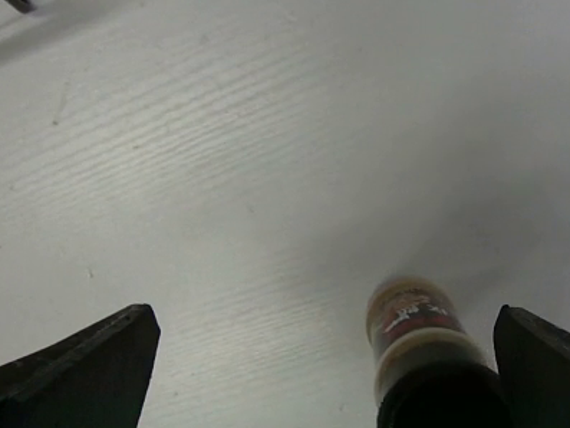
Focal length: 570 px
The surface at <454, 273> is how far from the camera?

247 millimetres.

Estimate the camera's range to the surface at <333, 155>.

245 millimetres.

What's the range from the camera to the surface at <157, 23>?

245 millimetres.

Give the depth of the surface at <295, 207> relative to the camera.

249 millimetres.

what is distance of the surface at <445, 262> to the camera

246 millimetres.

